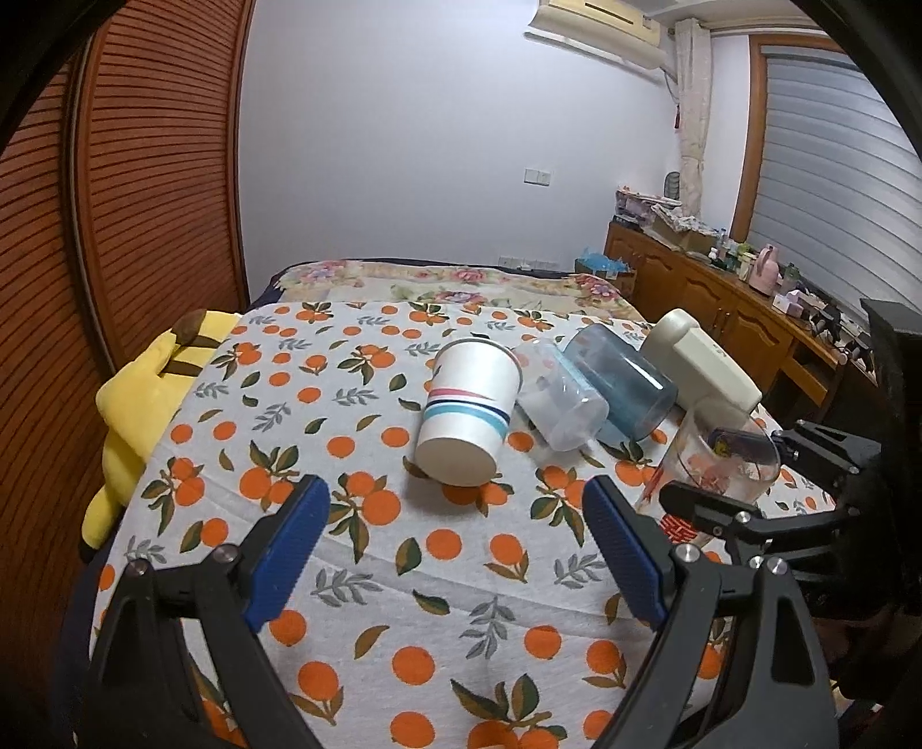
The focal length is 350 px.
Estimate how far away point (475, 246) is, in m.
2.199
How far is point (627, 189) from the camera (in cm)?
200.1
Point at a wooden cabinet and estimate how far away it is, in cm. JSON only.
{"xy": [721, 299], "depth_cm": 129.2}
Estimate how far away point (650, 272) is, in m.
1.792
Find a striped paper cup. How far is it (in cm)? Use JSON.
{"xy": [467, 418], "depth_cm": 20.9}
